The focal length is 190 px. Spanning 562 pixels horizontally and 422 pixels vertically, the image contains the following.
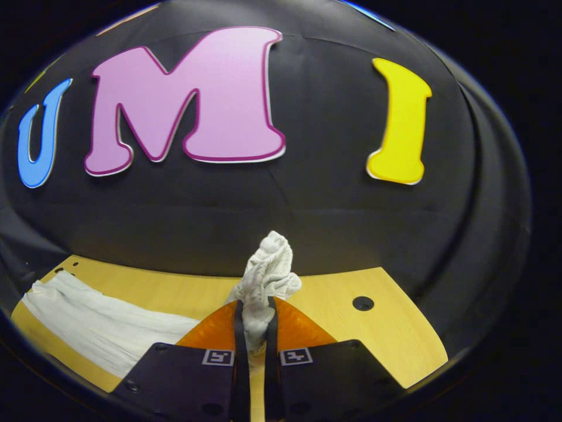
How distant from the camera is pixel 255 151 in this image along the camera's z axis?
0.289 m

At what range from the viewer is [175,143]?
25.4 cm

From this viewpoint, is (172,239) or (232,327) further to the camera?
(172,239)

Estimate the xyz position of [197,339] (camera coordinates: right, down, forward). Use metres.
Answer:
(-0.038, 0.074, 0.066)

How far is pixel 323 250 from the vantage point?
46.2cm

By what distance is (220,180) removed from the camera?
312mm

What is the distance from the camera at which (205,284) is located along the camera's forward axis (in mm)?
423

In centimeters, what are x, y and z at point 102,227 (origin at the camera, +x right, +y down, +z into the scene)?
(-46.1, 4.7, 32.1)

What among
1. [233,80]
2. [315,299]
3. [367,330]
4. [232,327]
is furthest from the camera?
[315,299]

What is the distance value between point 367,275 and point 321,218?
28.3cm

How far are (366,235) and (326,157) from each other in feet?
0.870

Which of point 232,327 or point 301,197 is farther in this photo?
point 301,197

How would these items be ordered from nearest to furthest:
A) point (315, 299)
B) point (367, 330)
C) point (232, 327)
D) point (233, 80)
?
1. point (232, 327)
2. point (233, 80)
3. point (367, 330)
4. point (315, 299)

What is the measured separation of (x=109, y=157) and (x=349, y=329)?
0.619m

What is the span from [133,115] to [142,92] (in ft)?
0.158

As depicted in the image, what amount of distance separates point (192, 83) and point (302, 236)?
0.405 meters

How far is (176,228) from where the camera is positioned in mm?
364

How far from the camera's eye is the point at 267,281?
14.6cm

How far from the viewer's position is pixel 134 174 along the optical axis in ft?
0.875

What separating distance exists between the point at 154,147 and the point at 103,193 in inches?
7.51

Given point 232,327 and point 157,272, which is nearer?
point 232,327

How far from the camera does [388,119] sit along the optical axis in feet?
0.943

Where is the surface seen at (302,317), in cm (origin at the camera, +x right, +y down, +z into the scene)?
(1.6, 7.3, 9.8)
